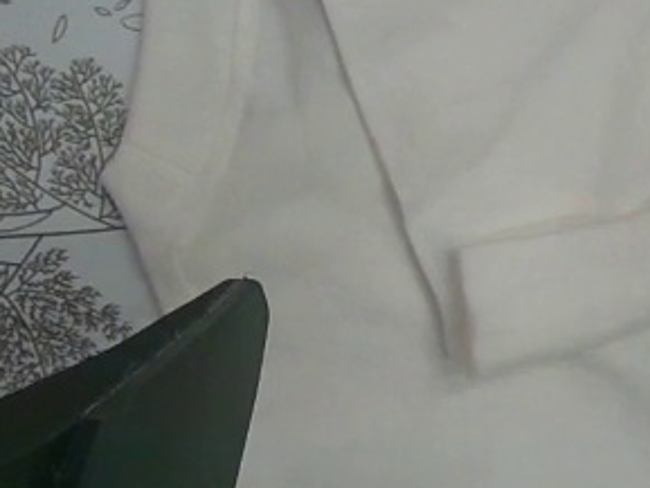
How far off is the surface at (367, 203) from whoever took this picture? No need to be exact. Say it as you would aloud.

twenty-five centimetres

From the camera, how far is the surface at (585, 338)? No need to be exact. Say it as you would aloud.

twenty-six centimetres

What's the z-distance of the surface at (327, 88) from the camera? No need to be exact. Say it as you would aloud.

twenty-five centimetres

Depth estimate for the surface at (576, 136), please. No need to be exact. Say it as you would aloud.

twenty-six centimetres

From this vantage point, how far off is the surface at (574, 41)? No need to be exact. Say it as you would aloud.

twenty-five centimetres

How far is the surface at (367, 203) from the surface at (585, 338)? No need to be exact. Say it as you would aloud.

eight centimetres

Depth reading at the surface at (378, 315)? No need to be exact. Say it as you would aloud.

twenty-six centimetres

